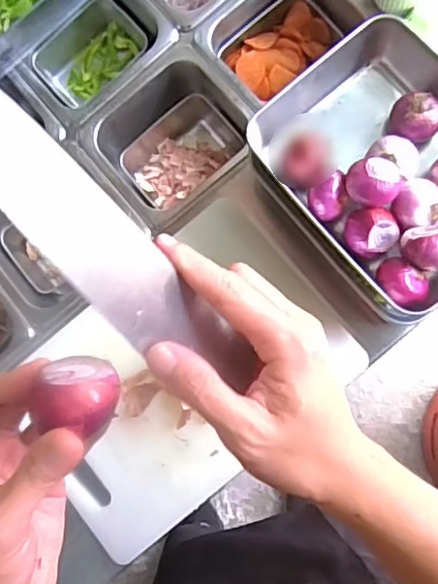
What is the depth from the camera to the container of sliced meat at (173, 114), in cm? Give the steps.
Edge pixels: (114, 187), (230, 90)
Real span across the line of sight ≈ 18.5 cm
Span in the image = √((230 - 114)² + (187 - 90)²) = 151 px
Focal length ≈ 570 px
Depth = focal length × real span / span in the image = 570 × 18.5 / 151 = 69.8 cm
